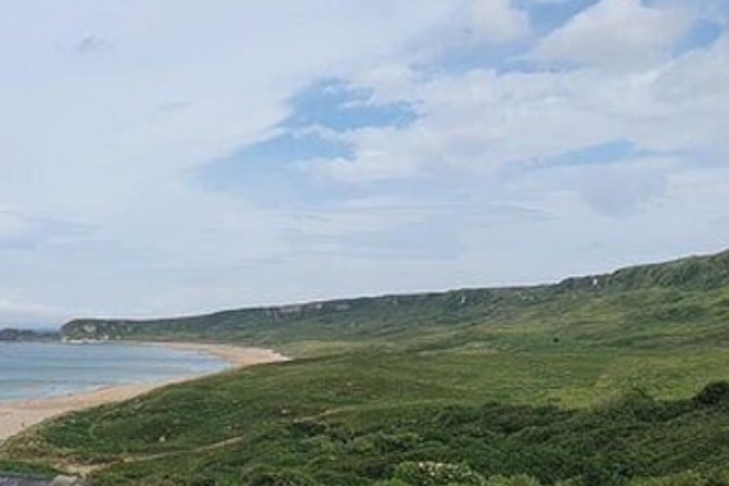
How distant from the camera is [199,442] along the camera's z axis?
70.4m

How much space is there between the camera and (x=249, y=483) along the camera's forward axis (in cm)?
4428

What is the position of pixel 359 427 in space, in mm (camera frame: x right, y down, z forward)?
(-371, 12009, 66678)

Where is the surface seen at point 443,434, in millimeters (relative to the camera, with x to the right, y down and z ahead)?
(4183, 10427, 56226)

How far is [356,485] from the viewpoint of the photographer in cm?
4824

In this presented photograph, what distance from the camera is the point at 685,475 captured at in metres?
34.2

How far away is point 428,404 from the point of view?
72944 millimetres

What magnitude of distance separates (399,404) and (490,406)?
1298 centimetres

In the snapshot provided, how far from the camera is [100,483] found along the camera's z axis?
47.2 meters

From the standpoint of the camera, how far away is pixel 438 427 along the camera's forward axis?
59.6m

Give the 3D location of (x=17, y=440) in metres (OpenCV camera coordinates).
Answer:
(-25.22, 14.42, 71.36)

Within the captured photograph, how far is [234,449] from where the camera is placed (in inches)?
2458

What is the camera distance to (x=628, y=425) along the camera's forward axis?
5042 cm
